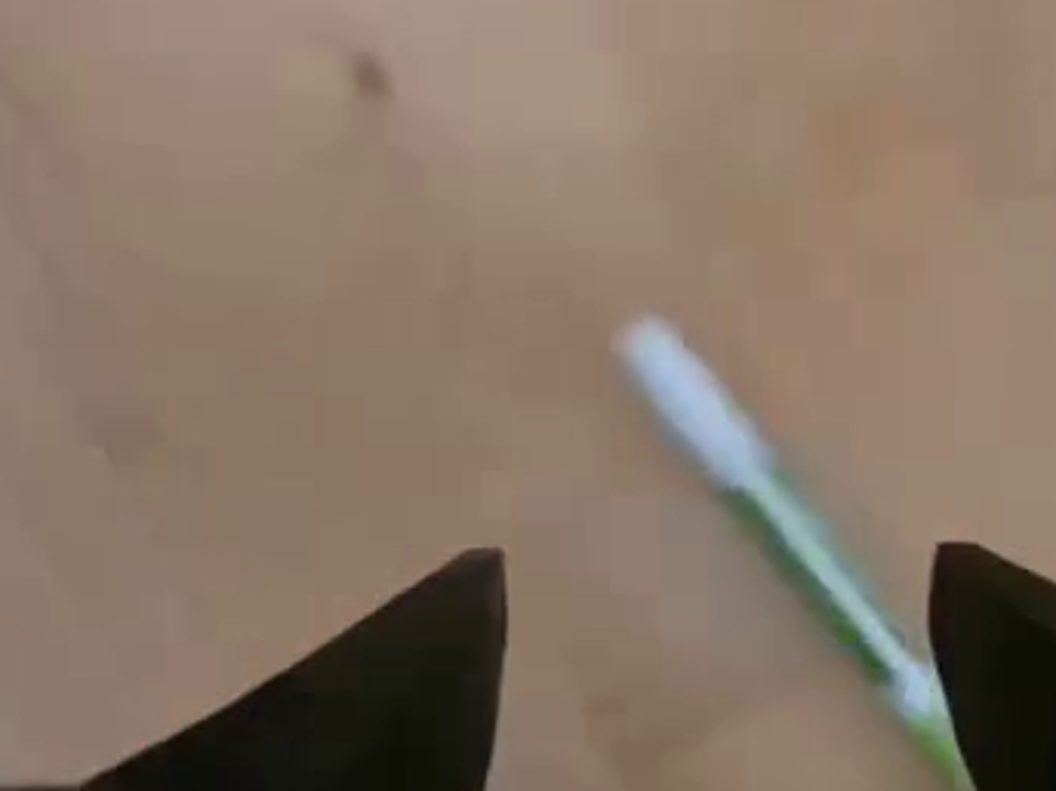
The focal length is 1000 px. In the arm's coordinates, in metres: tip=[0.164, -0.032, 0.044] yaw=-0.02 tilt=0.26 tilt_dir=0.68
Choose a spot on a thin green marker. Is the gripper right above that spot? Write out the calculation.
Thin green marker: at (703, 413)
Where the gripper would land: (616, 465)
Offset right in the image ≈ 0.015 m
Offset up in the image ≈ 0.008 m
Image right, in the arm's axes = (cos(yaw), sin(yaw)) = (cos(-0.02), sin(-0.02)) = (1.000, -0.020)
Image up, in the arm's axes = (-sin(yaw), cos(yaw)) = (0.020, 1.000)
Move = offset right × image right + offset up × image up = 0.015 × (1.000, -0.020) + 0.008 × (0.020, 1.000) = (0.015, 0.008) m
Target = tip + move = (0.164, -0.032) + (0.015, 0.008) = (0.179, -0.024) m
Length of the move = √(0.015² + 0.008²) = 0.017 m
Lined up (within 0.02 m)? 0.017 < 0.02, so yes
